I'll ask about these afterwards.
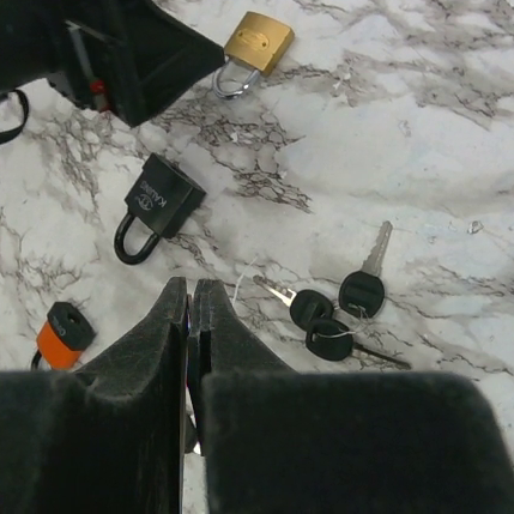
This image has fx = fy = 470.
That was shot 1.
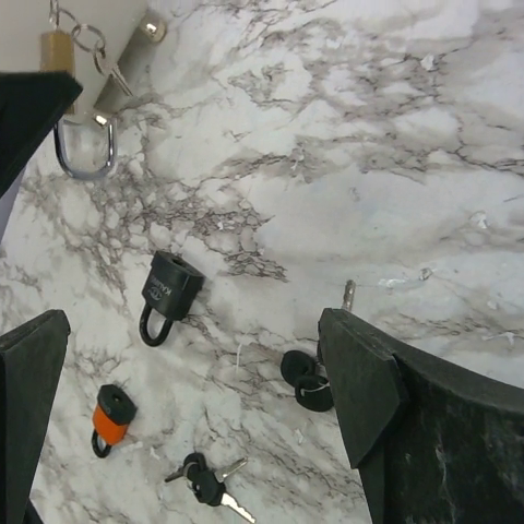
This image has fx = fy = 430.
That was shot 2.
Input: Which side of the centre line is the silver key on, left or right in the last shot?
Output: left
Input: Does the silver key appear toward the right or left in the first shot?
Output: right
